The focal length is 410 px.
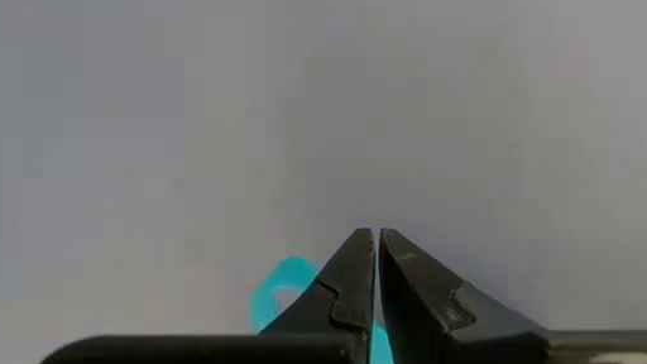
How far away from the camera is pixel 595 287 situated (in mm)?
162

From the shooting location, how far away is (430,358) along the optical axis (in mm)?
64

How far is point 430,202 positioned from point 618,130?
76 mm

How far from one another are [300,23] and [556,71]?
0.10 meters

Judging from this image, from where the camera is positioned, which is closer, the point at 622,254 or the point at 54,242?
the point at 622,254

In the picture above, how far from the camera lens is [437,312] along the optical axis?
0.207ft

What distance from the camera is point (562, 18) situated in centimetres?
14.6

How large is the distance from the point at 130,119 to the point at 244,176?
0.05m

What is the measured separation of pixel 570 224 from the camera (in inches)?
6.24

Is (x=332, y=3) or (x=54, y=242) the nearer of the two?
(x=332, y=3)

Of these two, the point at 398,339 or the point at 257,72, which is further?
the point at 257,72

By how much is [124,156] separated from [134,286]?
57mm

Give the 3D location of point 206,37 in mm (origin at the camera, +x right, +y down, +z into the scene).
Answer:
(-45, -56, 161)

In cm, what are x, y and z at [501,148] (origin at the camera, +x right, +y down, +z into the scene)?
(6.9, -1.3, 15.6)

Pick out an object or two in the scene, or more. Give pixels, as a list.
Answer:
- teal handle [277, 296]

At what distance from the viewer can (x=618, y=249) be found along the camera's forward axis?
0.16 meters

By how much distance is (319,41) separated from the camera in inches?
6.17

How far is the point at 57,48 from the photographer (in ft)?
0.55
